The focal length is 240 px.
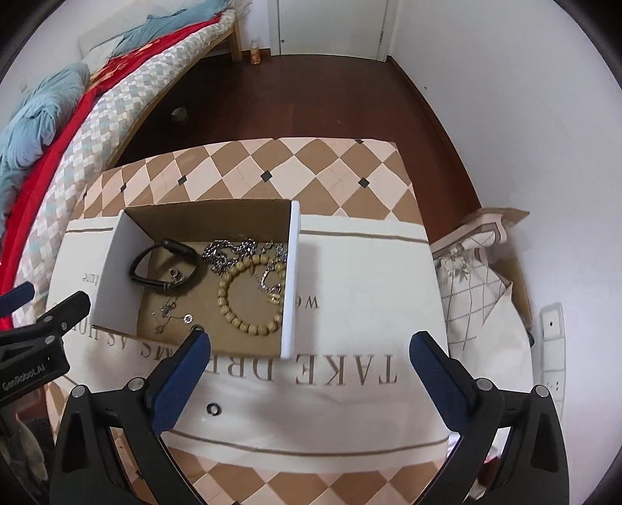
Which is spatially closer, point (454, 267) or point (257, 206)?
point (257, 206)

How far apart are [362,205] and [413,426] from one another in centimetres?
24.9

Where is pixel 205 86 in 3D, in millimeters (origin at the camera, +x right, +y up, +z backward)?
(-717, 1225, -1193)

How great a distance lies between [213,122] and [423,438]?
1.371 m

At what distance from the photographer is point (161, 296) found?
223 mm

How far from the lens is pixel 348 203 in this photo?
0.886 feet

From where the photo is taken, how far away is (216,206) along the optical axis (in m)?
0.193

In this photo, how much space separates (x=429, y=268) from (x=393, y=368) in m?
0.116

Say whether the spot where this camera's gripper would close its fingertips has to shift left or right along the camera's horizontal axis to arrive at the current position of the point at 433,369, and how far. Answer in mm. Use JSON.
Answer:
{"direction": "right", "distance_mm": 49}

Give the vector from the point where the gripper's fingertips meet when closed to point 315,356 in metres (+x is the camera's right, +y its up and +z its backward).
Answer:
(0.005, -0.048, -0.079)

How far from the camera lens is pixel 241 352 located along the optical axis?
8.10 inches

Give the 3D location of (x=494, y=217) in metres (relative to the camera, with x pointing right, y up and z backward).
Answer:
(0.459, 0.116, -0.455)

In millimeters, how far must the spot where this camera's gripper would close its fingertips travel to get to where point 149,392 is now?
90

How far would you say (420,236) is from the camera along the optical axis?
0.258 metres

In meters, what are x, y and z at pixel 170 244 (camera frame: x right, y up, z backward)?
(-0.134, 0.018, -0.204)

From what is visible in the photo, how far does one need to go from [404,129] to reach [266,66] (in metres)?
1.149

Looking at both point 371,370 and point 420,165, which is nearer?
point 371,370

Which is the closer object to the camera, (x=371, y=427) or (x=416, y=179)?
(x=371, y=427)

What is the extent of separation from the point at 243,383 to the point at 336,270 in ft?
0.470

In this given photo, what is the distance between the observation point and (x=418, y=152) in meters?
0.947

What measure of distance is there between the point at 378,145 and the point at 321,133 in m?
0.769

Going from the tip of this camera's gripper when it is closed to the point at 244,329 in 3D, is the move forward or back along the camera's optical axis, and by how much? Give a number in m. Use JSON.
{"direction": "forward", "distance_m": 0.080}

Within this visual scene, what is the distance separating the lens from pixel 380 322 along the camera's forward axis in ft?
0.725

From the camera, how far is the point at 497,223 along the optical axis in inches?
18.13

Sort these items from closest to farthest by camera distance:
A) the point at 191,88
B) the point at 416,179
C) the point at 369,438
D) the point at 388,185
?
the point at 369,438 → the point at 388,185 → the point at 416,179 → the point at 191,88

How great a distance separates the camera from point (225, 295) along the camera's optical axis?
22.3 cm

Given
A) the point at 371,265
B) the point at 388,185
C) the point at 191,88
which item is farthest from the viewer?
the point at 191,88
